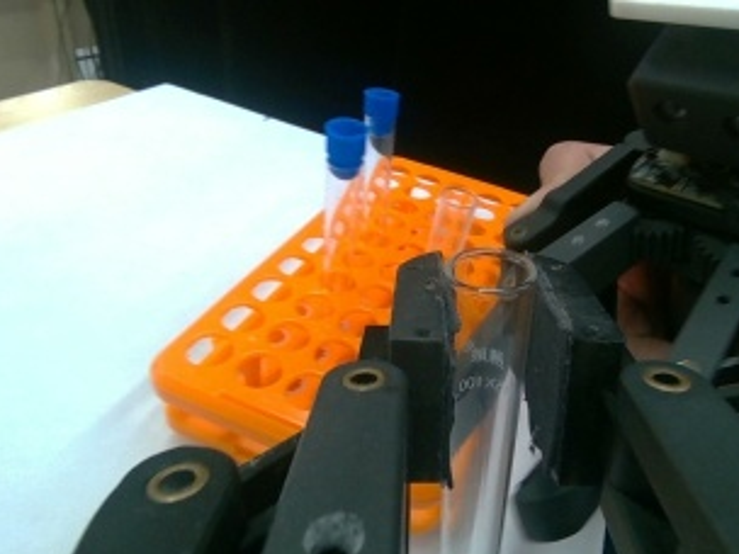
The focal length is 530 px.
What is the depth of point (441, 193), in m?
0.351
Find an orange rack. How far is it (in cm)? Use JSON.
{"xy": [246, 360], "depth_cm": 21.1}
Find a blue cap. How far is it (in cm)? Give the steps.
Position in the image: (343, 127)
Endpoints: (345, 117), (345, 176)
Size in pixels = 176 - 117 = 59 px
True size ≈ 2.2 cm
Depth = focal length * true size / size in pixels = 530 * 2.2 / 59 = 19.8 cm
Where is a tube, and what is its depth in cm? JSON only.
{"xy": [482, 348], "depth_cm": 9.0}
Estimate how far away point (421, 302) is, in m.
0.087
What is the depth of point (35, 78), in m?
1.518
